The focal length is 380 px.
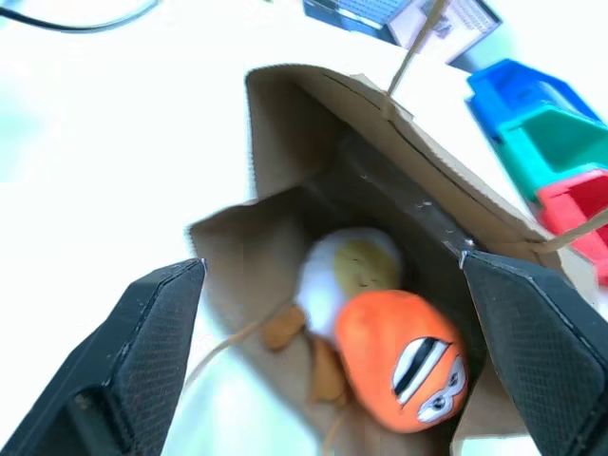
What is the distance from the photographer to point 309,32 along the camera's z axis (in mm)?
592

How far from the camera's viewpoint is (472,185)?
155 millimetres

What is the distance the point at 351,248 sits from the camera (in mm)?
266

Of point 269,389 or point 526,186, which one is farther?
point 526,186

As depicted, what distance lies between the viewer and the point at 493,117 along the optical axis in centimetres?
60.4

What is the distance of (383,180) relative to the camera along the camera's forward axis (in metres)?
0.233

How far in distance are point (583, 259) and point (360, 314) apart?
4.43 inches

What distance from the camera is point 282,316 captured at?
0.808 ft

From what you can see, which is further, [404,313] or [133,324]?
[404,313]

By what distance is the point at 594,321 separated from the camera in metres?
0.063

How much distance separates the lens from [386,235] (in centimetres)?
27.3

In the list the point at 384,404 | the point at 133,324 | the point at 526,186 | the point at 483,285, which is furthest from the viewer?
the point at 526,186

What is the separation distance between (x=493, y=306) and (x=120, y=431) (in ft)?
0.266

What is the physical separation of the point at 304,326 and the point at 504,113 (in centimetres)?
54.1

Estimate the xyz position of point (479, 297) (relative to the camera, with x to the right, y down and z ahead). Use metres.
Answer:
(0.046, 0.018, 0.095)

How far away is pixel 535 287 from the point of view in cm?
7.2

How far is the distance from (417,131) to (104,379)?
5.57 inches

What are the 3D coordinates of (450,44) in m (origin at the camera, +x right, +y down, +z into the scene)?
(0.365, -0.446, 0.890)

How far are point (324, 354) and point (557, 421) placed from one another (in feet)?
0.584

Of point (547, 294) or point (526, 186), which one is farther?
point (526, 186)

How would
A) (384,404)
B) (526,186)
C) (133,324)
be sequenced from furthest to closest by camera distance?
1. (526,186)
2. (384,404)
3. (133,324)

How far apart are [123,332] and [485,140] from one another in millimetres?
696

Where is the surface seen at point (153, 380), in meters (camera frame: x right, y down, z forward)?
(-0.027, 0.028, 0.069)
